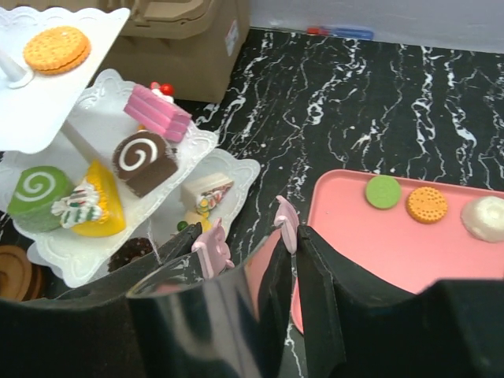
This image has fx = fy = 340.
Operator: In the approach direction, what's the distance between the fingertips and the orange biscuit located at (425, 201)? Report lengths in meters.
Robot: 0.182 meters
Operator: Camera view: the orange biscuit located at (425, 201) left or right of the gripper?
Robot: right
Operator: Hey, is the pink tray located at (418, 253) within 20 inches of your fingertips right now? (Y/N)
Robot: Y
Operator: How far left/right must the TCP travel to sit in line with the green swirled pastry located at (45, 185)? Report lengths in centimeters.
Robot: 19.6 centimeters left
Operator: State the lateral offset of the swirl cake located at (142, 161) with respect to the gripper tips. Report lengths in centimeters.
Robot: 10.7 centimeters left
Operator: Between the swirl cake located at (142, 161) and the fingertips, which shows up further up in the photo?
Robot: the swirl cake located at (142, 161)
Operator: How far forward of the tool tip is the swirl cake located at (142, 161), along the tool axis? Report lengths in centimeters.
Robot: 15.0 centimeters
